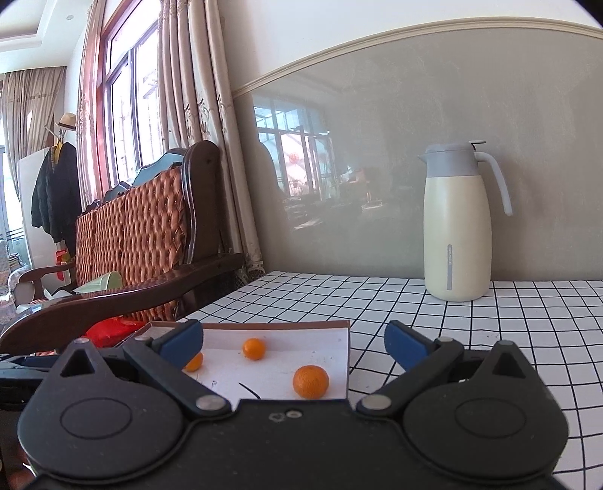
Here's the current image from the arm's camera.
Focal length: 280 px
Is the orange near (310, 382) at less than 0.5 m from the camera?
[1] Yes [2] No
[1] Yes
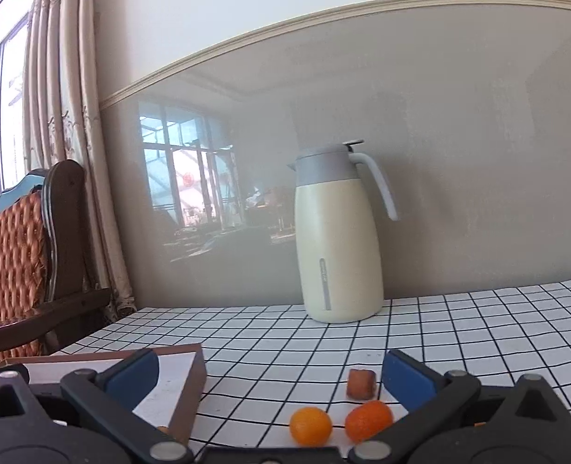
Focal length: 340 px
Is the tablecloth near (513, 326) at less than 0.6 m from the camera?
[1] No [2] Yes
[2] Yes
